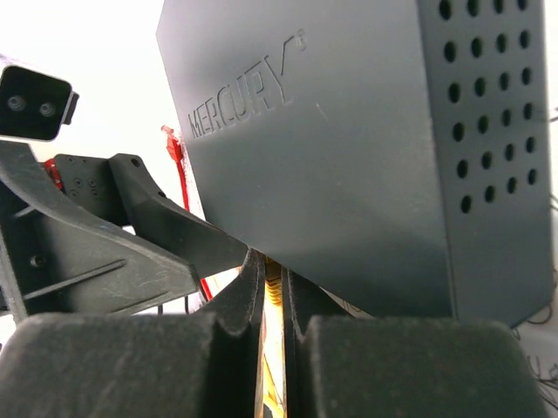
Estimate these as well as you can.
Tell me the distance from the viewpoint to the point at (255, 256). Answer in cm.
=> That's 13.0 centimeters.
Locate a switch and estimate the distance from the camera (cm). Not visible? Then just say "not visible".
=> (331, 157), 6.5 centimeters
